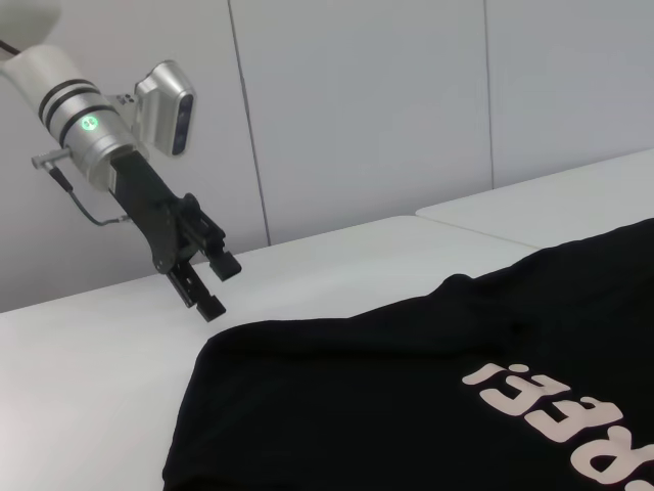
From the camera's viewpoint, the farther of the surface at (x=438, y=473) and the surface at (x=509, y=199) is the surface at (x=509, y=199).
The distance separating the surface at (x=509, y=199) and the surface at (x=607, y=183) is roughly 15.4 cm.
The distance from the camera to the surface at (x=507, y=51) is 100.4 cm.
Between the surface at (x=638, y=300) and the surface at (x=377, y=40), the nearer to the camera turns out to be the surface at (x=638, y=300).
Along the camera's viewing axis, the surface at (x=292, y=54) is 88.6 cm out.
